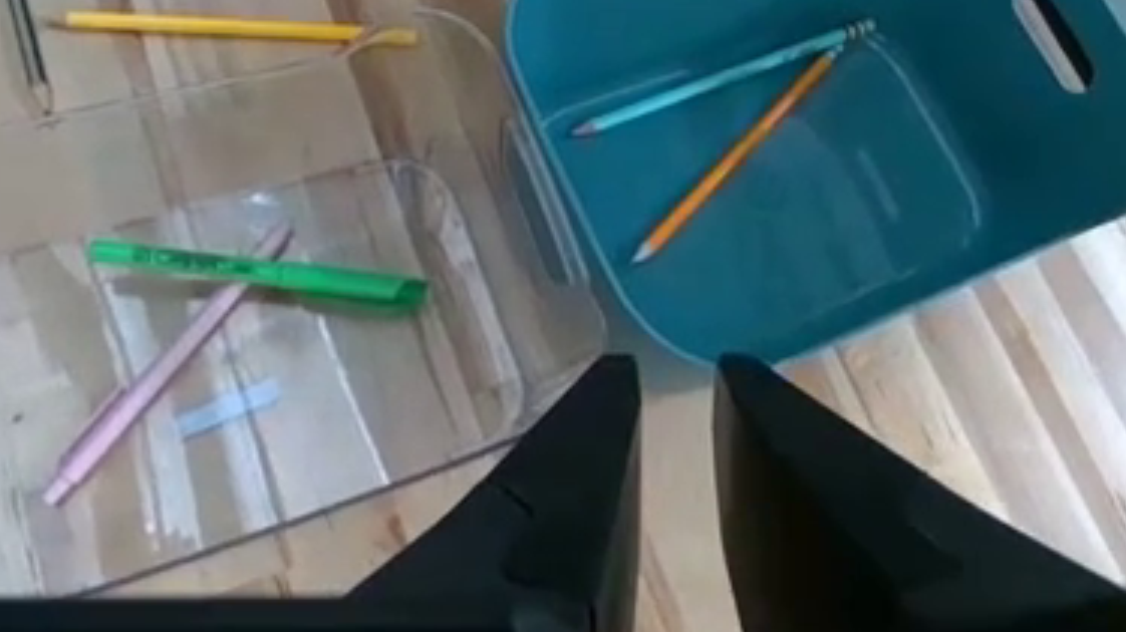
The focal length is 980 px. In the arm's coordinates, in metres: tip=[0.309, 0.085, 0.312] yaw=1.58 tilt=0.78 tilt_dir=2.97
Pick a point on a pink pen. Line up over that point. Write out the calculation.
Pink pen: pixel (152, 383)
Spot straight below the gripper: (485, 582)
Error right in the image ≈ -0.142 m
Error up in the image ≈ 0.075 m
Image right, in the arm's axes = (cos(yaw), sin(yaw)) = (cos(1.58), sin(1.58)) = (-0.009, 1.000)
Image up, in the arm's axes = (-sin(yaw), cos(yaw)) = (-1.000, -0.009)
Move = error right × image right + error up × image up = -0.142 × (-0.009, 1.000) + 0.075 × (-1.000, -0.009) = (-0.074, -0.143) m
Target = tip + move = (0.309, 0.085) + (-0.074, -0.143) = (0.235, -0.058) m
Length of the move = √((-0.074)² + (-0.143)²) = 0.161 m
Lined up already (within 0.02 m)? 0.161 ≥ 0.02, so no
